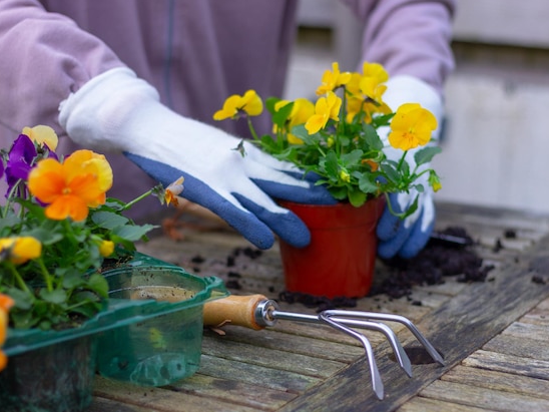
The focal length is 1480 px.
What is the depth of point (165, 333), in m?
1.146
